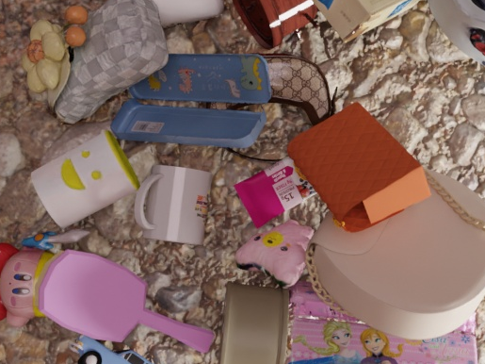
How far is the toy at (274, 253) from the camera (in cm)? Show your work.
Edge pixels: (239, 247), (303, 273)
Actual span: about 8.6 cm
Apparent span = sqrt((303 - 239)^2 + (273 - 247)^2) = 69 px
Focal length: about 860 px
Depth = focal length * actual span / apparent span = 860 * 8.6 / 69 = 107.2 cm
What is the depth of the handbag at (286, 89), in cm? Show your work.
Edge pixels: (302, 57), (265, 162)
Actual span: about 14.2 cm
Apparent span = sqrt((302 - 265)^2 + (162 - 57)^2) = 111 px
Depth = focal length * actual span / apparent span = 860 * 14.2 / 111 = 110.0 cm
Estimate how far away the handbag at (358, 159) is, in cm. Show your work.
Edge pixels: (326, 117), (394, 215)
Actual span: about 13.8 cm
Apparent span = sqrt((394 - 326)^2 + (215 - 117)^2) = 119 px
Depth = focal length * actual span / apparent span = 860 * 13.8 / 119 = 99.7 cm
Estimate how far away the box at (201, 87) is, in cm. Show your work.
Edge pixels: (111, 122), (265, 122)
Actual span: about 18.7 cm
Apparent span = 265 - 111 = 154 px
Depth = focal length * actual span / apparent span = 860 * 18.7 / 154 = 104.4 cm
